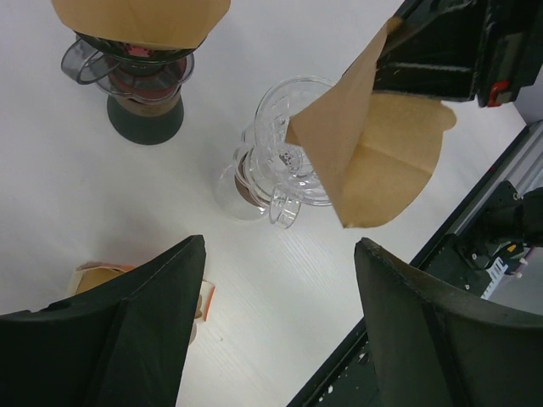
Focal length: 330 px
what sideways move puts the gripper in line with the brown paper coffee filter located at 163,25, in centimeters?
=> 7.6 cm to the left
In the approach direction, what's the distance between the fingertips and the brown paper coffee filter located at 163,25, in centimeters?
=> 14.7 cm
